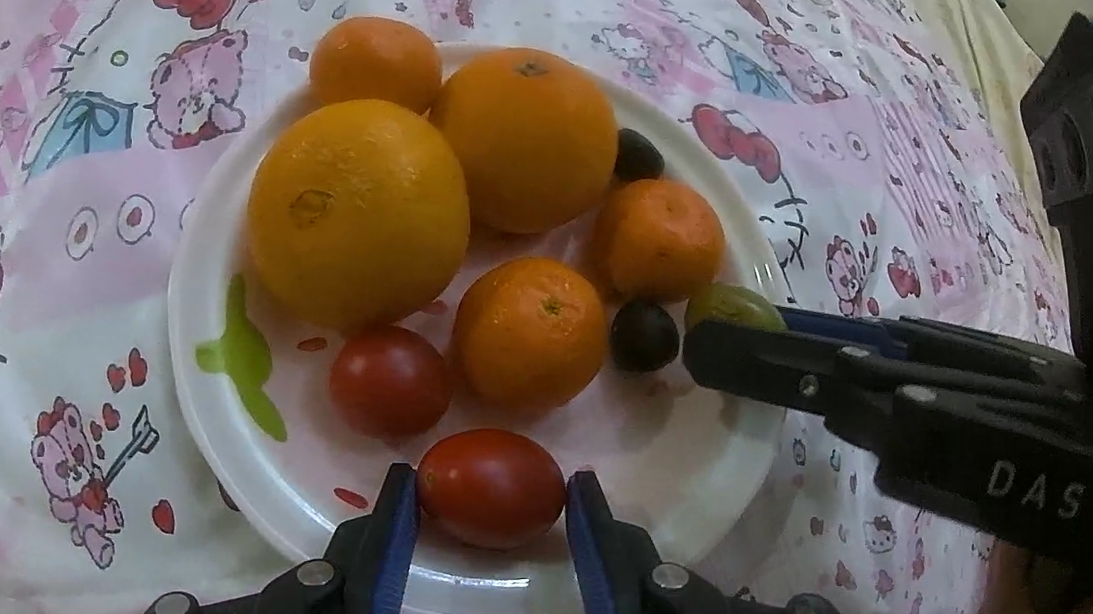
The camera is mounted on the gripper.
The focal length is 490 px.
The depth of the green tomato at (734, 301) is 5.1 inches.
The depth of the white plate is 4.4 inches.
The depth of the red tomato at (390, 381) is 4.9 inches.
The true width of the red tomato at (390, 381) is 1.3 inches.
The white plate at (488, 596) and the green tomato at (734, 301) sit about 4.2 inches from each other.
